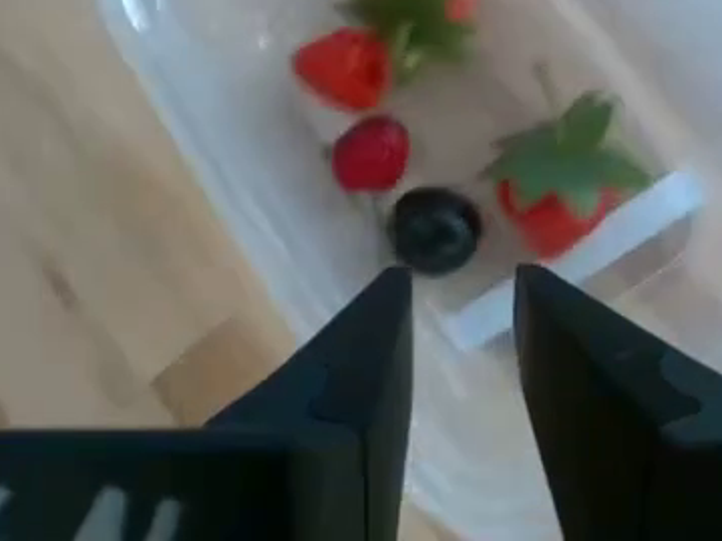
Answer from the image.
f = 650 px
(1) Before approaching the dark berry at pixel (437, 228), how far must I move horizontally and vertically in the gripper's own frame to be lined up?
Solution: left: 0.1 inches and down: 0.9 inches
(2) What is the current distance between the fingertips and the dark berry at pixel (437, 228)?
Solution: 3.0 inches
